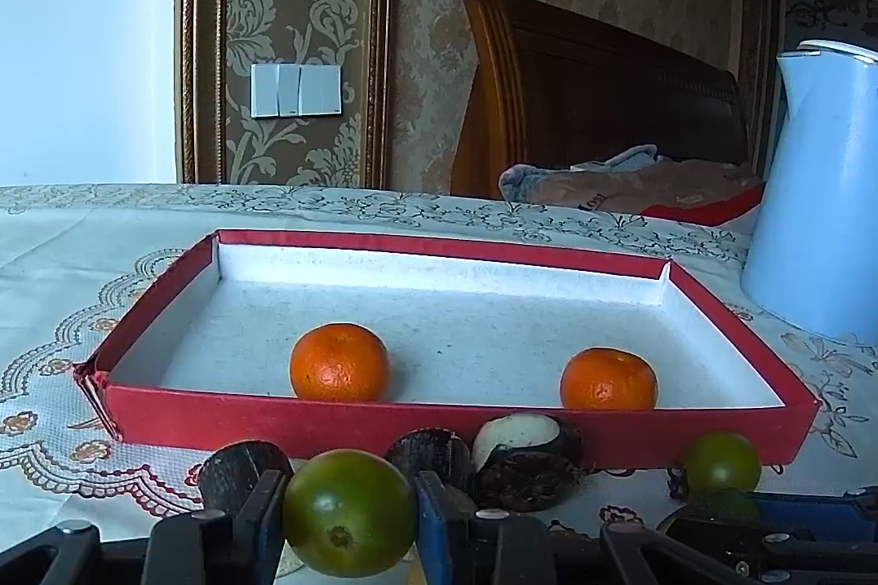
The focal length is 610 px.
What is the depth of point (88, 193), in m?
0.650
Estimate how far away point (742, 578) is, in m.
0.071
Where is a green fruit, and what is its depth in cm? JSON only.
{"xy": [348, 504], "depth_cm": 13.2}
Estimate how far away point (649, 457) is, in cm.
22.9
